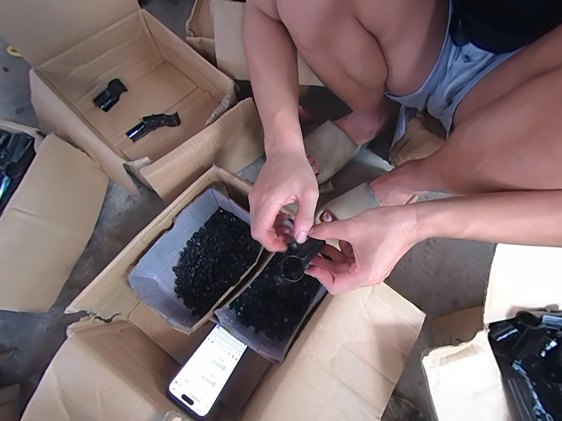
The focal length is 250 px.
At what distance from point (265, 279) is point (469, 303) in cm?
41.8

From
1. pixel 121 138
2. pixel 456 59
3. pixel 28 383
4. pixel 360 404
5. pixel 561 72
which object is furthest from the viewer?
pixel 121 138

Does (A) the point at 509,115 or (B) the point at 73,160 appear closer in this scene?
(A) the point at 509,115

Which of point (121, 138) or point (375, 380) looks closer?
point (375, 380)

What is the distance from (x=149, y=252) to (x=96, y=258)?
19.7 centimetres

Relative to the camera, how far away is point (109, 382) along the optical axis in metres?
0.320

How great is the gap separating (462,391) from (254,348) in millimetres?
274

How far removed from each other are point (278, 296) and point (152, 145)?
46.6 centimetres

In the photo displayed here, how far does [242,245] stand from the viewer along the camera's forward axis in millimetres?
496

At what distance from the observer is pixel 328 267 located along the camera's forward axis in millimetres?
318

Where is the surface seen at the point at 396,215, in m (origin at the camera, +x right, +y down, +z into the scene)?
(0.126, 0.006, 0.270)

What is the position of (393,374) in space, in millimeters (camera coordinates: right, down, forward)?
(157, 230, 344)

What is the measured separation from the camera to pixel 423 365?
306mm

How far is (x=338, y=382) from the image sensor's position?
32.9 cm

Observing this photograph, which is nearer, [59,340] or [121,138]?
[59,340]

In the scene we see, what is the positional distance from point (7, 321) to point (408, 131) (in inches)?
34.35

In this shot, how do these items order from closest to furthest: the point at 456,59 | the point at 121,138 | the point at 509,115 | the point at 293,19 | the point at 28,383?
the point at 509,115, the point at 293,19, the point at 456,59, the point at 28,383, the point at 121,138

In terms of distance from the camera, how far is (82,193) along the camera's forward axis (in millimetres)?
514

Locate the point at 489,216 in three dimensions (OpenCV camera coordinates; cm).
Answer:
(20.9, 0.6, 24.7)

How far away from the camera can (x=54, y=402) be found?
336mm

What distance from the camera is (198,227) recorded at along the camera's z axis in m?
0.513

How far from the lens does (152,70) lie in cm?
67.8

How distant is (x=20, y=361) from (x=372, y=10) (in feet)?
2.487
